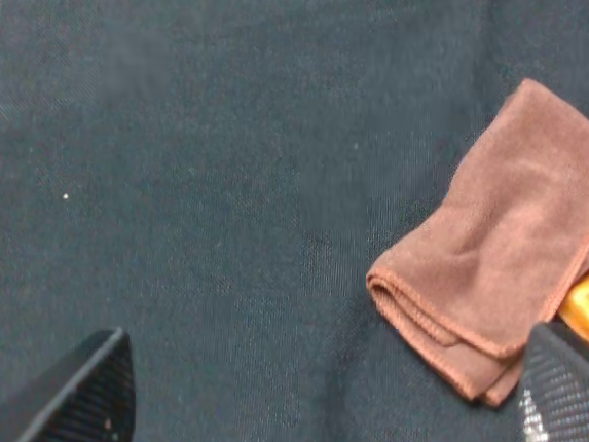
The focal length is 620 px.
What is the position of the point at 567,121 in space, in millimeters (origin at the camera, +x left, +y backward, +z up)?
(-154, -354, 56)

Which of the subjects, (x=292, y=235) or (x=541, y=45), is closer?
(x=292, y=235)

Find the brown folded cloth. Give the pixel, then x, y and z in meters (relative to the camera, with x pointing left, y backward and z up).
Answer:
[511, 246], at (-0.113, -0.326, -0.013)

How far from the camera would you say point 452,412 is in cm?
34.0

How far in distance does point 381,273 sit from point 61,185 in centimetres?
19.6

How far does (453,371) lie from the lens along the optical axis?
315 millimetres

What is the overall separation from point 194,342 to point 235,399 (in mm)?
38

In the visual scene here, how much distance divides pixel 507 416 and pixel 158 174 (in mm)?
239

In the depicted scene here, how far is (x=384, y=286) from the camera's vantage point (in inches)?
12.73

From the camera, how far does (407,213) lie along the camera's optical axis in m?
0.370

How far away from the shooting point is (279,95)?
1.280 ft

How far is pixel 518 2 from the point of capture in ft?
1.340

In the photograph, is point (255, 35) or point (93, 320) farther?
point (255, 35)

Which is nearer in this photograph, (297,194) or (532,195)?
(532,195)

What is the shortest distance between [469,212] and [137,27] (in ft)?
0.779

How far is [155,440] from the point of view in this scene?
0.335m

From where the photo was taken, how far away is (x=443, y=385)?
343mm

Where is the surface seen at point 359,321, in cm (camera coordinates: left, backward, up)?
(-3.6, -35.2, -5.6)
